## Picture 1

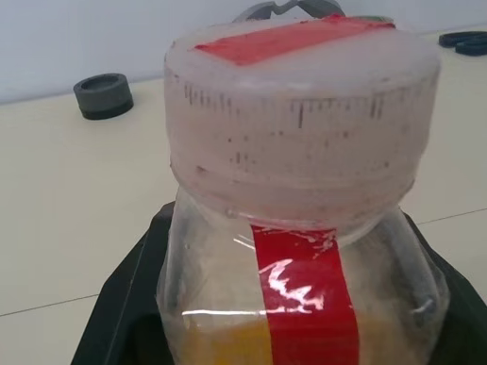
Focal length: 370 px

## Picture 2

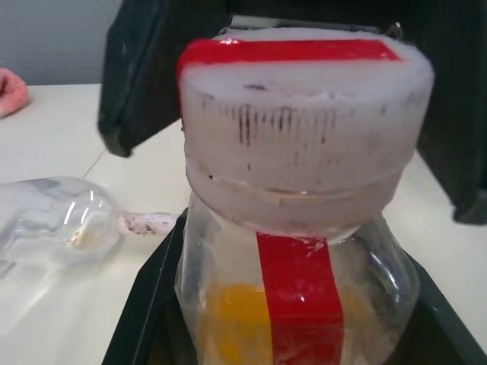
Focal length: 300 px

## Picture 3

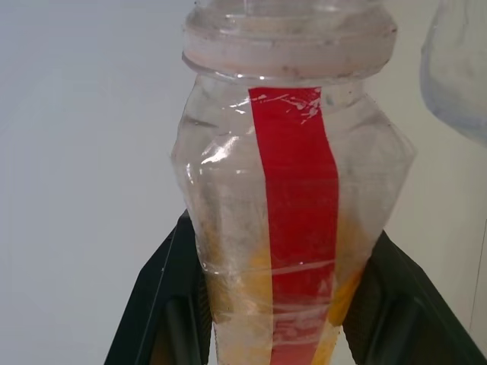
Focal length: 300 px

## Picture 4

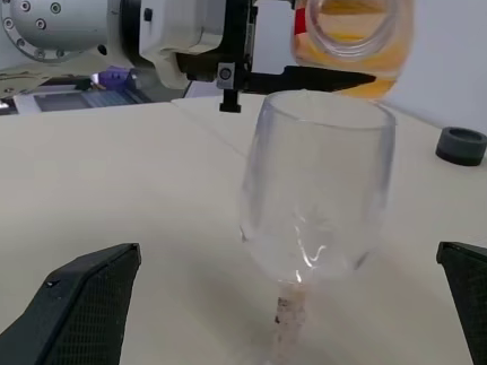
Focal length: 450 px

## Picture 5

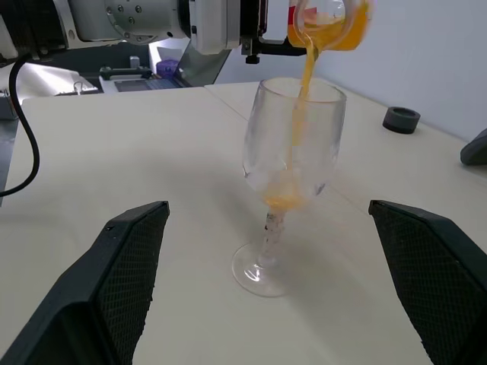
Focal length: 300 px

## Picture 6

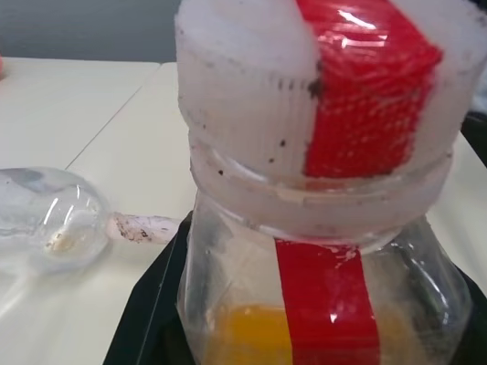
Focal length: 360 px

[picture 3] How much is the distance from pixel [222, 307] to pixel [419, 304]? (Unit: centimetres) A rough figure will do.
4 cm

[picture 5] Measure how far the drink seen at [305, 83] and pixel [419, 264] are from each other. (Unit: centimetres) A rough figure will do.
15 cm

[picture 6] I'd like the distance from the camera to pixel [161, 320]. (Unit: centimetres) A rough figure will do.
6 cm

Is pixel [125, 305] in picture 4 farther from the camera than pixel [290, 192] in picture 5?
No

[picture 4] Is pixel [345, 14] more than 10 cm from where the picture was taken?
Yes

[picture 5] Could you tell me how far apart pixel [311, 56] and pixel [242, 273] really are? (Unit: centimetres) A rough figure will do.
19 cm

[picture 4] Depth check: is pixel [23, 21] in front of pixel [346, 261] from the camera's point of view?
No

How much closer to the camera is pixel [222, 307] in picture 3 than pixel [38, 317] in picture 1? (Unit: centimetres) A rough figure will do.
14 cm

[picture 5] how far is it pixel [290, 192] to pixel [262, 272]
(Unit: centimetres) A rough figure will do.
11 cm

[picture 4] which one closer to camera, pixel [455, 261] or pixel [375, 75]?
Pixel [455, 261]

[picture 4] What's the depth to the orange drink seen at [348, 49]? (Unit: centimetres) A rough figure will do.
22 cm

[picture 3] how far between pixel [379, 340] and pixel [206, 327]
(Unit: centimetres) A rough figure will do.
4 cm

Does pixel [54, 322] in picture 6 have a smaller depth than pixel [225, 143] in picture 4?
Yes

